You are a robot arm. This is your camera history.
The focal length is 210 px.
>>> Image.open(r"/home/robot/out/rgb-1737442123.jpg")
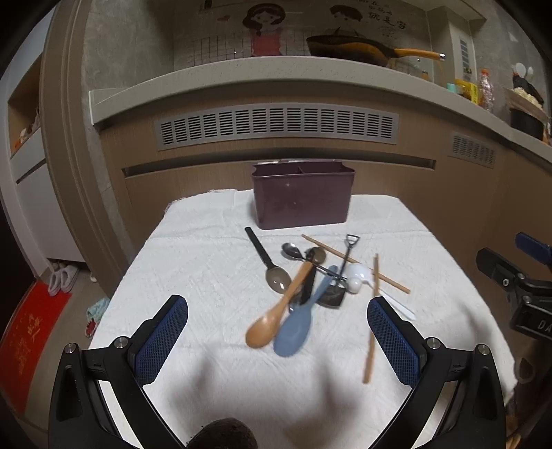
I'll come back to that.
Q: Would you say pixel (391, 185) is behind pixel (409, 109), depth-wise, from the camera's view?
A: yes
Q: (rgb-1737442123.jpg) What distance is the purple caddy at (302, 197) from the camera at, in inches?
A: approximately 14.4 inches
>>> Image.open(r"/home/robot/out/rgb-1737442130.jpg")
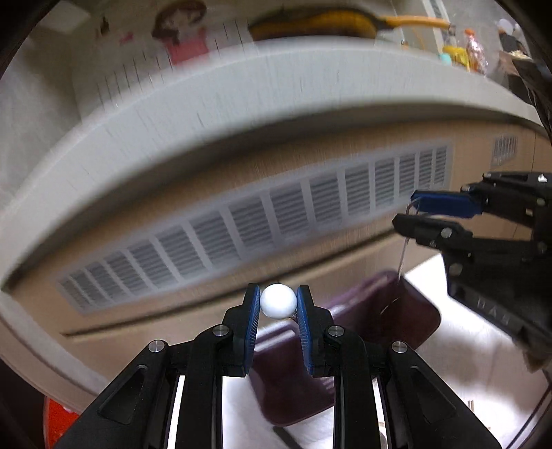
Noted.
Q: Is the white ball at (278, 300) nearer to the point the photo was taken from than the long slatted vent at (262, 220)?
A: yes
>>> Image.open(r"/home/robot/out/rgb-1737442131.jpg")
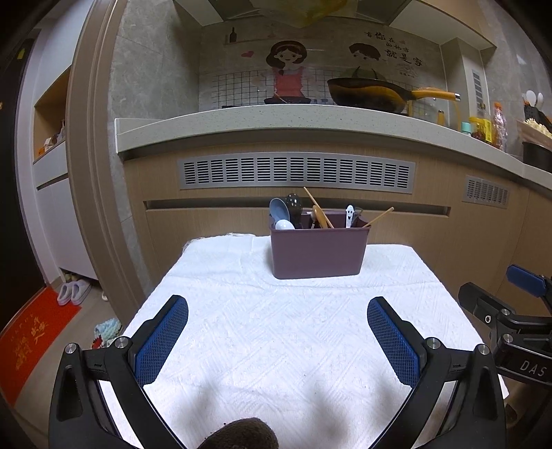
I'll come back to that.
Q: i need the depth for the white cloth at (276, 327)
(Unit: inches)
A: approximately 11.5 inches
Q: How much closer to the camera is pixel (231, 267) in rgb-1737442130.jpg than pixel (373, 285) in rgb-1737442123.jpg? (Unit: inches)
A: 2.2 inches
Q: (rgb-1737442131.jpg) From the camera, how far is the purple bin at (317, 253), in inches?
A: approximately 14.9 inches
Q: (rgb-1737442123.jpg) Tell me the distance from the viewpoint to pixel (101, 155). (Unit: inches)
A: approximately 16.5 inches
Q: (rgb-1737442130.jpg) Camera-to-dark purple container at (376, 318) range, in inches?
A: approximately 7.7 inches
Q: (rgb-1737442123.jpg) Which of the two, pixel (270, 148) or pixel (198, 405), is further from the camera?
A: pixel (270, 148)
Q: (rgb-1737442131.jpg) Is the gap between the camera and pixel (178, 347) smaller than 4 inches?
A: no
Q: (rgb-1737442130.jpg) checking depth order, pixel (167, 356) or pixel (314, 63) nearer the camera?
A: pixel (167, 356)
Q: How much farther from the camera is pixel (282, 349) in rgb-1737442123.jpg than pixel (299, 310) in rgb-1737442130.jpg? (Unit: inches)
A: 3.8 inches
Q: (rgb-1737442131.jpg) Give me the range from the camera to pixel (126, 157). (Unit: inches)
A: approximately 18.8 inches
